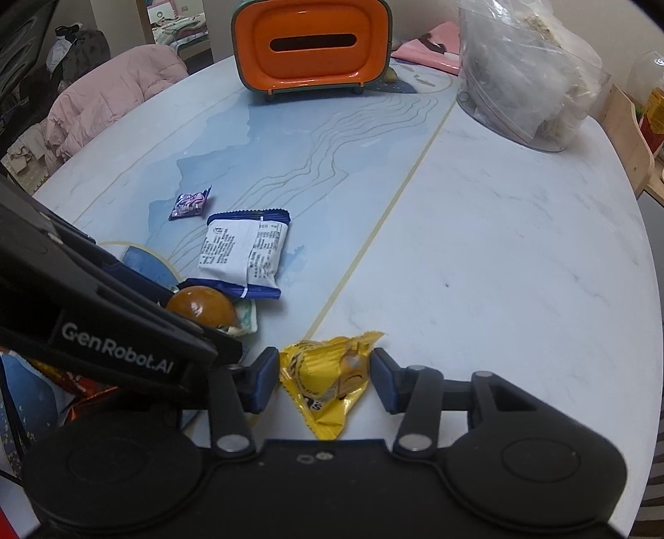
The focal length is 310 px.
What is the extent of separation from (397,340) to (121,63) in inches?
43.07

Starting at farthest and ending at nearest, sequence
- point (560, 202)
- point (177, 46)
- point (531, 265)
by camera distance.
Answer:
point (177, 46) → point (560, 202) → point (531, 265)

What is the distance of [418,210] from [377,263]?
0.067m

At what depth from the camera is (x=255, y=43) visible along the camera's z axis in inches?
10.80

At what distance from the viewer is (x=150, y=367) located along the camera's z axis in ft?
0.239

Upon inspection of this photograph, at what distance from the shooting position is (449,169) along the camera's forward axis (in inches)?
10.66

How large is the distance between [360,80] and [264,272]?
30.0 cm

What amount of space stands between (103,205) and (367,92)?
0.361m

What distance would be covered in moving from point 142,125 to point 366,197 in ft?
1.177

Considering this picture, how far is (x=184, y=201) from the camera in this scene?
24.1 cm

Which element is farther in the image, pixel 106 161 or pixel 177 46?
pixel 177 46

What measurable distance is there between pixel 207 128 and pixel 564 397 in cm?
44.2

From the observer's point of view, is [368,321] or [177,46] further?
[177,46]

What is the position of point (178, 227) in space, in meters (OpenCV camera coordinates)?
(-0.126, -0.047, 0.238)

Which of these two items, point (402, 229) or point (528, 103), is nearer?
point (402, 229)

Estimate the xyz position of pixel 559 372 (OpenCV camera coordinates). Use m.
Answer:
(0.161, 0.062, 0.162)

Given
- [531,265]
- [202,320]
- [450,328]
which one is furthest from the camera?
[531,265]

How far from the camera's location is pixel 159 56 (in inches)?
26.21

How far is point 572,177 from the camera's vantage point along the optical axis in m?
0.277

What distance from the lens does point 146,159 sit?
0.985 ft

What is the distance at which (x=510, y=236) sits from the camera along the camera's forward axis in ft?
0.738

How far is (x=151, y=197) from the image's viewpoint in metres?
0.261

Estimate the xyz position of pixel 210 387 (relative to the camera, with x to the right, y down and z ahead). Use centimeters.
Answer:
(-3.4, 3.1, 8.3)
